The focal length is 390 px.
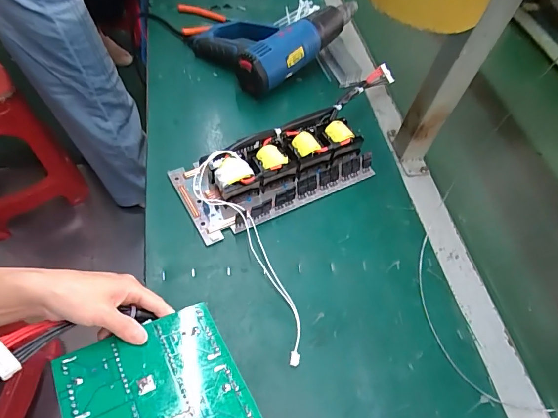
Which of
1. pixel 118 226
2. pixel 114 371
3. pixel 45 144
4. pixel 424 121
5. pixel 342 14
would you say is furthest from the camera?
pixel 118 226

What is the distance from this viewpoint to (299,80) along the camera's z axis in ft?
2.426

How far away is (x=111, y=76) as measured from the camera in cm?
100.2

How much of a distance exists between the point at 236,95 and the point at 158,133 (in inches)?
6.41

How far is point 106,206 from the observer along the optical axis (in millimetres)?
1373

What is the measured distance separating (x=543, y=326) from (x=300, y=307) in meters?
0.318

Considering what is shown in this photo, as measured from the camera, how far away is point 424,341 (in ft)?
1.542

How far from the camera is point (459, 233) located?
1.867ft

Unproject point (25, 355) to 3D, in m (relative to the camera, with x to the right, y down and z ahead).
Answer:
(-0.202, 0.117, 0.294)

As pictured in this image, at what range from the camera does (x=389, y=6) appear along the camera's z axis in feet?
1.358

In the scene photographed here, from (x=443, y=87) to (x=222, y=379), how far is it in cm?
45.6

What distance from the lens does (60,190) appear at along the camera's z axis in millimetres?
1240

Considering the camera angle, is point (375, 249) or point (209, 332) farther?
point (375, 249)

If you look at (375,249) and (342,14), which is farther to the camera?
(342,14)

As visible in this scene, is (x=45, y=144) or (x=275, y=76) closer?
(x=275, y=76)

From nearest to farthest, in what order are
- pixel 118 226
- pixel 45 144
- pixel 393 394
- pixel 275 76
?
pixel 393 394
pixel 275 76
pixel 45 144
pixel 118 226

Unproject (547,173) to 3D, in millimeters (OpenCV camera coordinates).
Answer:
(440, -56, 658)

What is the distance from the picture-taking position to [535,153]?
68.4 cm

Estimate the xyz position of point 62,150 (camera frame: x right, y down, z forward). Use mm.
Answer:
(-736, -196, 1286)

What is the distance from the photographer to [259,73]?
0.646 meters

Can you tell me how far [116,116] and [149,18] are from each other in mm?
336

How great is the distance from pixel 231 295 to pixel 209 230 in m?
0.098
